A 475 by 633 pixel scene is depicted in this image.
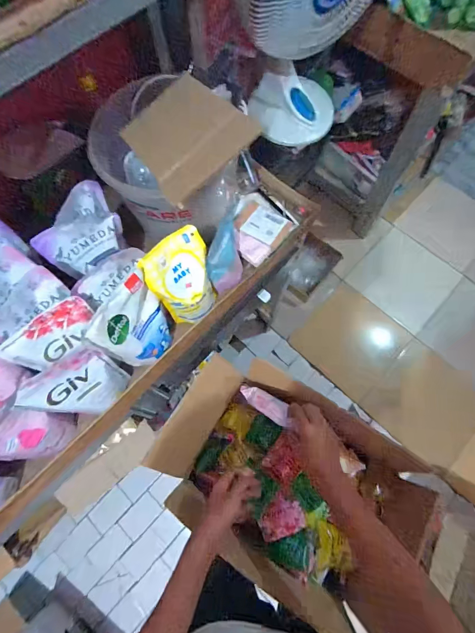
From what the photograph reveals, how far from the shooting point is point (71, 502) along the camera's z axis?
4.026ft

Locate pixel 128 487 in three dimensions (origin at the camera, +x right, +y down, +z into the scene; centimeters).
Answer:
(-42.5, 66.9, 128.8)

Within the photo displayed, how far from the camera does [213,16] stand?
0.682m

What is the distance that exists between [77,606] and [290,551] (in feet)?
3.238

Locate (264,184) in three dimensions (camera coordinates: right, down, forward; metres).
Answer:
(0.063, -0.303, 0.757)

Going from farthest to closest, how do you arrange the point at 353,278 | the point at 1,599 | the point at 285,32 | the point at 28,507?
1. the point at 353,278
2. the point at 1,599
3. the point at 285,32
4. the point at 28,507

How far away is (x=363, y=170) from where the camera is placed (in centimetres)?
137.6

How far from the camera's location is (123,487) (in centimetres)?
128.5

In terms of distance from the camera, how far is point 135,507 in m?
1.268

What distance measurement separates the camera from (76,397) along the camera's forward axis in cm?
51.3

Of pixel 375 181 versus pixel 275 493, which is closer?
pixel 275 493

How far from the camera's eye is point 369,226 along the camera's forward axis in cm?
150.9

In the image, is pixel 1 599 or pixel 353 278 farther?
pixel 353 278

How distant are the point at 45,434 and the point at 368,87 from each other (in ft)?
4.770

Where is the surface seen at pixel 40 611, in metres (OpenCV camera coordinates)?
(-0.658, 0.985, 1.100)

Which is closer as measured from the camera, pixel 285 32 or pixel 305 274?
pixel 285 32

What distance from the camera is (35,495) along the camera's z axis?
1.882ft

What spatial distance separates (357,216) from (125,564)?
170.1 centimetres

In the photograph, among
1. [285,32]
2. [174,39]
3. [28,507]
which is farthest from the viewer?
[285,32]

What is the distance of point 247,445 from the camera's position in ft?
2.331

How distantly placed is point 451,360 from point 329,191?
0.943 meters

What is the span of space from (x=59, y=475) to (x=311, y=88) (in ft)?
3.785

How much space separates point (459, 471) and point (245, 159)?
1550 mm
